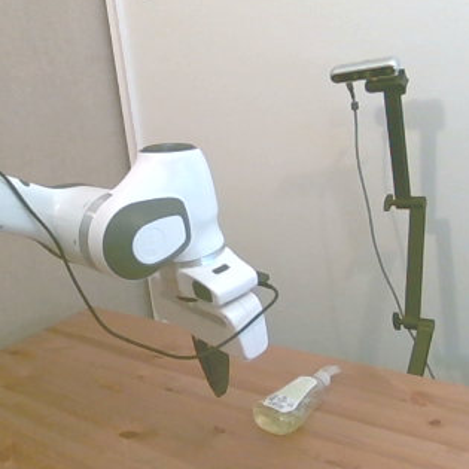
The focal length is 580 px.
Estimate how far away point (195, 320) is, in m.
0.742
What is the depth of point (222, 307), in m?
0.663
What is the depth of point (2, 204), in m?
0.624
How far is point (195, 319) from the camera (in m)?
0.741
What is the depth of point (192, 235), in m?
0.669
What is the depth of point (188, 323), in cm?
76.2
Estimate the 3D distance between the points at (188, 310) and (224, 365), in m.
0.092
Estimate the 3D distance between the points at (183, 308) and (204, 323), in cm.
4.3
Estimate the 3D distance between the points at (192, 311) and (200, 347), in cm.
6.4
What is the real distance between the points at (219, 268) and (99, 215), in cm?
15.9
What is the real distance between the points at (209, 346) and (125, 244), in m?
0.225
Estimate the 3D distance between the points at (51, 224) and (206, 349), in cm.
26.0
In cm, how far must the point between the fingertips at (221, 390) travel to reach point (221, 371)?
4.2
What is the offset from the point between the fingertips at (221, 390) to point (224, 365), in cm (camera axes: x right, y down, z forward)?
0.2, -4.0, -2.7
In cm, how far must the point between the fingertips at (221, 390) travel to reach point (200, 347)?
7.3
